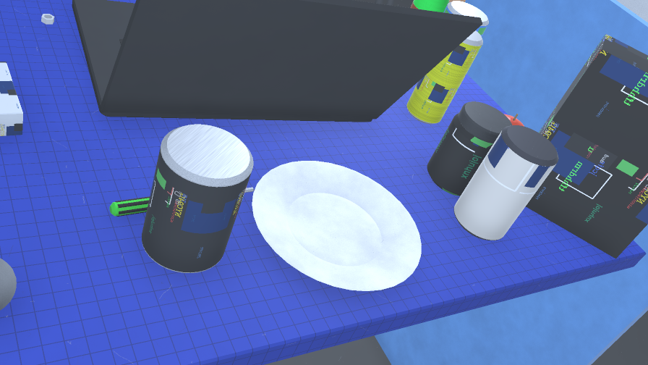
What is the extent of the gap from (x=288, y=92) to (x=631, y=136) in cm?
38.6

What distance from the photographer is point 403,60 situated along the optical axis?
2.239 feet

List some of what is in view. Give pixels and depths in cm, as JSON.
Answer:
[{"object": "plate", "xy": [336, 225], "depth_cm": 63.8}, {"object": "box", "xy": [600, 150], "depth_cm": 71.7}, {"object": "can", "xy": [505, 182], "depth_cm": 65.7}]

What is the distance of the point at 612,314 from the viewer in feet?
3.363

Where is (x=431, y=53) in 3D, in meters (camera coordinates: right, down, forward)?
(0.118, -0.141, 0.681)

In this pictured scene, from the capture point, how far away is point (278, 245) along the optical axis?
1.890 ft

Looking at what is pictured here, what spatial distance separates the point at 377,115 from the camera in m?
0.807

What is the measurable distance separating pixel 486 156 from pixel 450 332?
2.499 feet

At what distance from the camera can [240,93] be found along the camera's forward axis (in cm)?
67.2

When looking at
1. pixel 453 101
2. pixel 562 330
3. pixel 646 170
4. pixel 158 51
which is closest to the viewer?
pixel 158 51

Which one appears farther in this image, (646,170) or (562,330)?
(562,330)

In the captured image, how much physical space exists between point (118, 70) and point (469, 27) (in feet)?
1.157

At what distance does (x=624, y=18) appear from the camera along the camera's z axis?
3.178ft

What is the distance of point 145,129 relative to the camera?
0.659 metres

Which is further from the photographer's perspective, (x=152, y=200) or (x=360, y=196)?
(x=360, y=196)

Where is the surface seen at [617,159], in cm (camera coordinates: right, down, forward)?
(33.7, -2.6, 71.3)

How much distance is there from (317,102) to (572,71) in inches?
21.32

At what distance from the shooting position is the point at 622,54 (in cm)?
67.8
